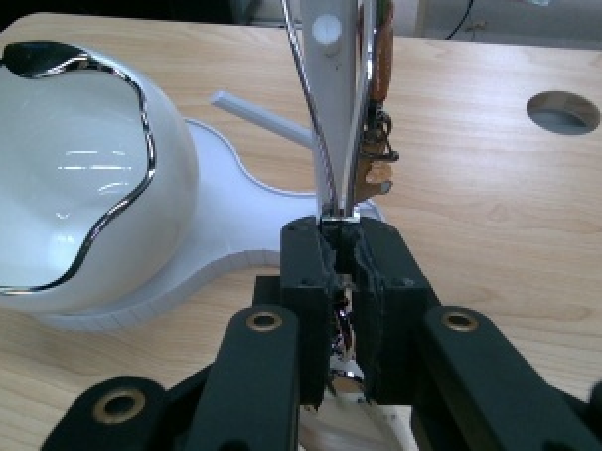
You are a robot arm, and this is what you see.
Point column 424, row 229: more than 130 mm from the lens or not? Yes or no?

yes

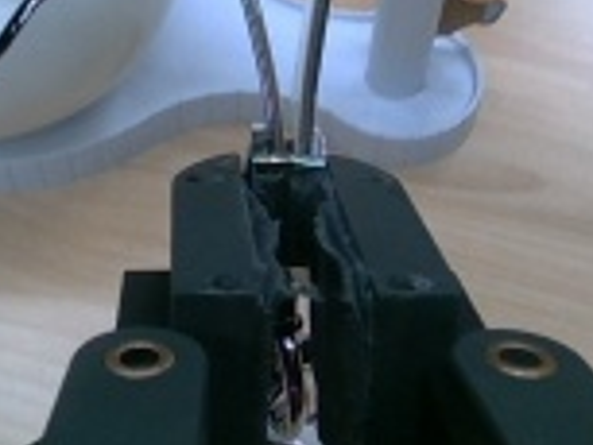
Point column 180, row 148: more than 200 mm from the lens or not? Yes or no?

yes

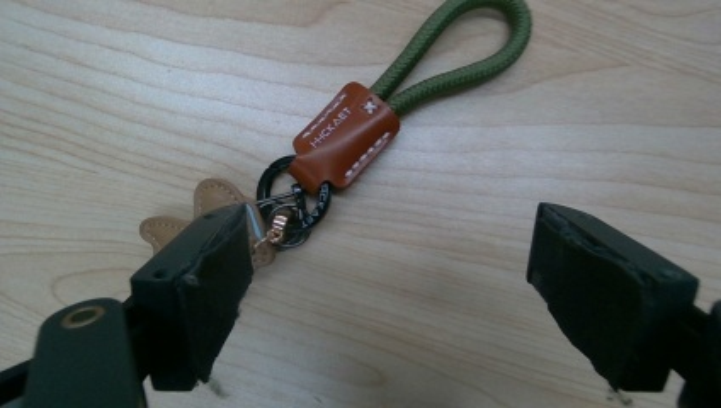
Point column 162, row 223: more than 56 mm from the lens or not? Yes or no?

yes

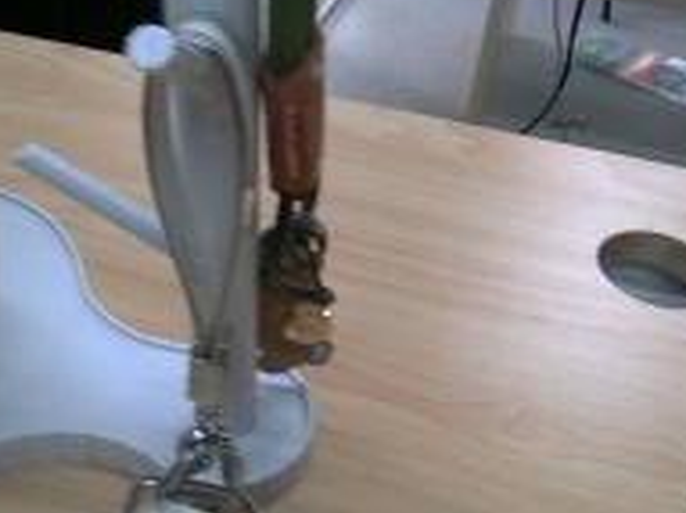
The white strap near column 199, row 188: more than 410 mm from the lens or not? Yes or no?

no

